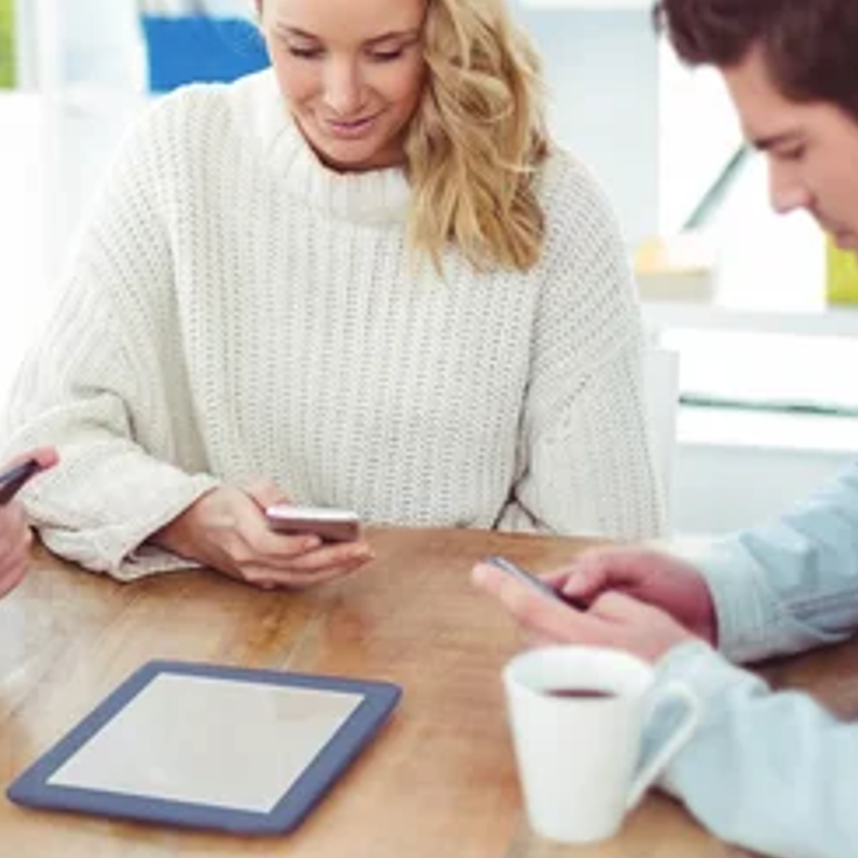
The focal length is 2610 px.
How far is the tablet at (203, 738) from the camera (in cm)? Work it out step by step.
Edges: (7, 795), (398, 688)
Physical size ≈ 26.3 cm
Size in the image = √((398 - 7)² + (795 - 688)²) = 405 px
Depth = focal length × physical size / size in the image = 2610 × 26.3 / 405 = 169.5 cm
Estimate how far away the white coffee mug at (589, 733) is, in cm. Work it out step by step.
Edges: (506, 714), (701, 714)
Physical size ≈ 11.5 cm
Size in the image = 701 - 506 = 195 px
Depth = focal length × physical size / size in the image = 2610 × 11.5 / 195 = 153.9 cm
